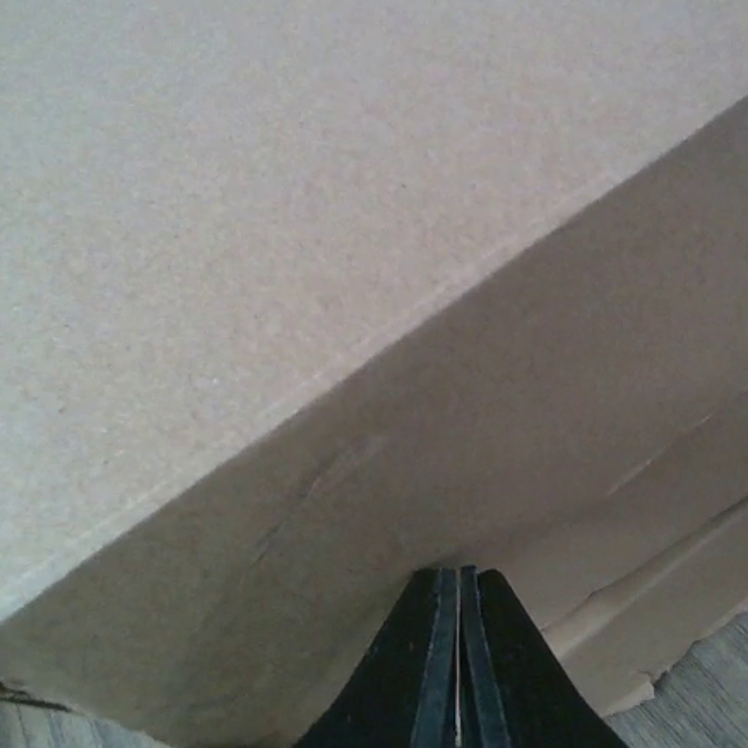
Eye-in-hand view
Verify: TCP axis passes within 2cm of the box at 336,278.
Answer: Nope
